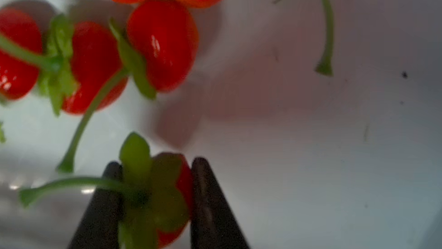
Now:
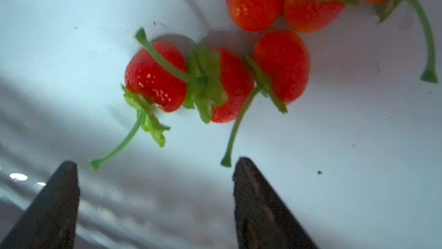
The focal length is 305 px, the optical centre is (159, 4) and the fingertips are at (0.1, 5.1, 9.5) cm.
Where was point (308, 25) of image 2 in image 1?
out of view
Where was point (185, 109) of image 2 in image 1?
[34, 96]
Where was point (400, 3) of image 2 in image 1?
out of view
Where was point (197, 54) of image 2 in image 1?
[55, 28]
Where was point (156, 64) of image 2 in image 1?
out of view
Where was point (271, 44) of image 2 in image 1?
[143, 20]
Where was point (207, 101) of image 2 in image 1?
[58, 89]
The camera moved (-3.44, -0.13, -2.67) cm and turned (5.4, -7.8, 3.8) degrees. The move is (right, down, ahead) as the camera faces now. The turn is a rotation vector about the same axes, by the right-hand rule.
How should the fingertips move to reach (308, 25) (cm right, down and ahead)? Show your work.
In image 1: out of view, so can't triangulate
Depth ≈ 11.7 cm
Right of the camera = (x - centre x) * depth / focal length = (308 - 159) * 11.7 / 305 = 5.7 cm
Down from the camera = (y - centre y) * depth / focal length = (25 - 4) * 11.7 / 305 = 0.8 cm
From the fingertips = (right, down, depth) - fingertips = (5.7, 0.8, 11.7) - (0.1, 5.1, 9.5) = (5.6, -4.3, 2.2) cm
If I closed now, would that point be between the fingertips? no
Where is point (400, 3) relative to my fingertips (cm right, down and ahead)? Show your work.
In image 1: out of view, so can't triangulate
Depth ≈ 11.3 cm
Right of the camera = (x - centre x) * depth / focal length = (400 - 159) * 11.3 / 305 = 8.9 cm
Down from the camera = (y - centre y) * depth / focal length = (3 - 4) * 11.3 / 305 = 0.0 cm
From the fingertips = (right, down, depth) - fingertips = (8.9, 0.0, 11.3) - (0.1, 5.1, 9.5) = (8.8, -5.1, 1.8) cm
If I closed now, would that point be between the fingertips? no
